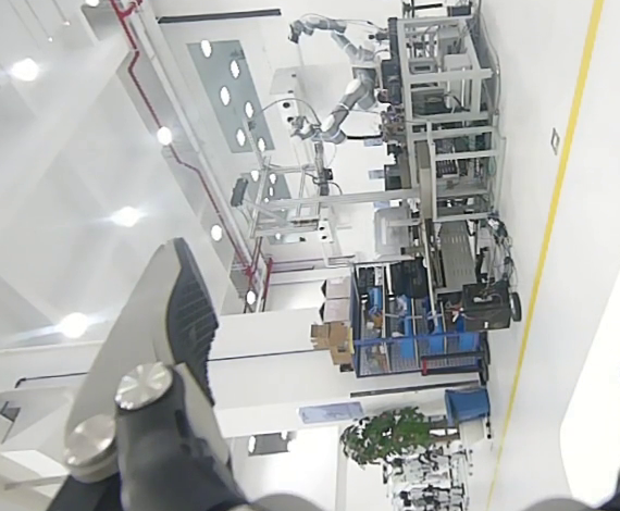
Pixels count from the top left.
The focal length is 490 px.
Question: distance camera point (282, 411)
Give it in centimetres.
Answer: 636.6 centimetres

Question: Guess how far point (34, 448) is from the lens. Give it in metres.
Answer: 5.981 metres

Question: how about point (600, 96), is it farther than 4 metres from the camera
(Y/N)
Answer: N

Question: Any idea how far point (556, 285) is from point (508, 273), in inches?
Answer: 51.0 inches

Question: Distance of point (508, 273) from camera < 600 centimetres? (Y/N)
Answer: Y

